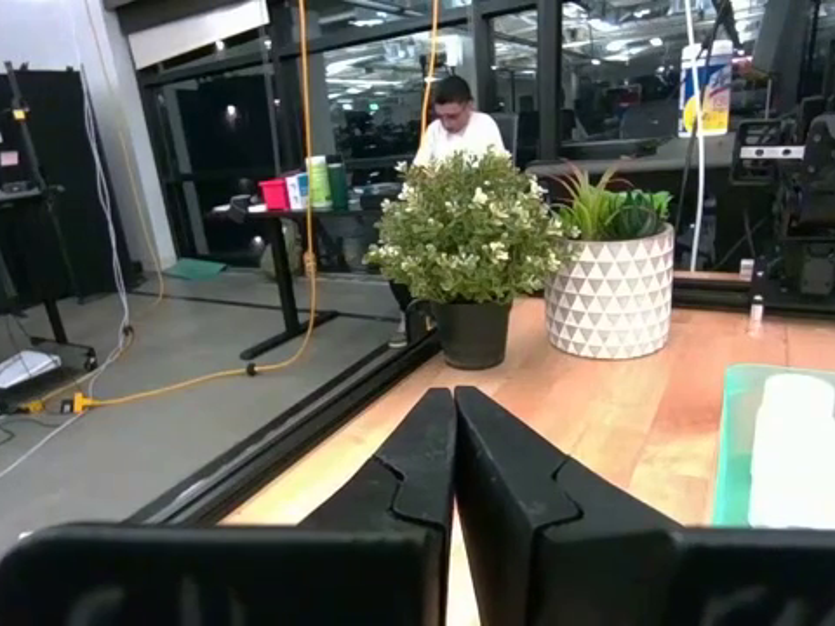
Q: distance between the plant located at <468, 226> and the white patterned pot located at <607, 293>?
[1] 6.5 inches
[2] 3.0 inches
1
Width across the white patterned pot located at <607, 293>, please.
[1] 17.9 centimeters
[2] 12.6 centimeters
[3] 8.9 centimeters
2
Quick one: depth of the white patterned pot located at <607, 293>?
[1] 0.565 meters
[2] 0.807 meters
1
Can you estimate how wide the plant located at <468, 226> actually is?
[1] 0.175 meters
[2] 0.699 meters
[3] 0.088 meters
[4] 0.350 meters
1
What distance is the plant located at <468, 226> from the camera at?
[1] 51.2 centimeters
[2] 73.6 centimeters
1
